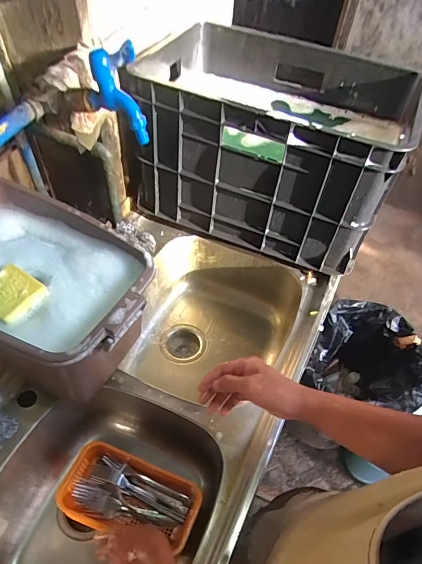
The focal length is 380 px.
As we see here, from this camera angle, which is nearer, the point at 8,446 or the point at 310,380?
the point at 8,446

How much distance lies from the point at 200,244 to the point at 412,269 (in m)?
1.342

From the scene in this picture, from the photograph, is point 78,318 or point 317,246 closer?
point 78,318

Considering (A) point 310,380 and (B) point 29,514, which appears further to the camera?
(A) point 310,380

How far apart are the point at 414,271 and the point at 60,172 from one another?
1602 millimetres

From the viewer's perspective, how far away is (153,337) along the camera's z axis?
0.896 meters

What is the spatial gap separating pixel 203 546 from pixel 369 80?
3.138ft

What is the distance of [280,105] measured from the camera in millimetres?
1036

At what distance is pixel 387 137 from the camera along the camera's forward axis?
0.959 meters

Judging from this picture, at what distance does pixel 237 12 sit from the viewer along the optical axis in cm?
204.0

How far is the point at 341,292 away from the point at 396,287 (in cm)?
30.7

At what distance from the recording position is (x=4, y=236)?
64.2 cm

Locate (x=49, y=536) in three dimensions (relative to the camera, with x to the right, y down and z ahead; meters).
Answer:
(-0.297, 0.463, 0.570)

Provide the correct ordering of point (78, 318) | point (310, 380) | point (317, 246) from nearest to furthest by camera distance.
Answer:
point (78, 318)
point (317, 246)
point (310, 380)

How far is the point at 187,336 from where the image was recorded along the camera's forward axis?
929mm

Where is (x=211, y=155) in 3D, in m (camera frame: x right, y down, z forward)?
(-0.002, -0.200, 0.807)

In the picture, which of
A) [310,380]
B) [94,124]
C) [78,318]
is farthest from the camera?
[310,380]

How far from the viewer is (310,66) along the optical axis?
0.961 m

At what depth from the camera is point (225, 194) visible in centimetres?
83.9

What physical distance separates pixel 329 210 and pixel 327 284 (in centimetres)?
15.3

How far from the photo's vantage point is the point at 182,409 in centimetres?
61.9

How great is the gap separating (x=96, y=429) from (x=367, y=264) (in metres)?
1.537

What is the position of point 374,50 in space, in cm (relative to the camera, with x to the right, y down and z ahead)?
(68.0, -86.3, 198.5)
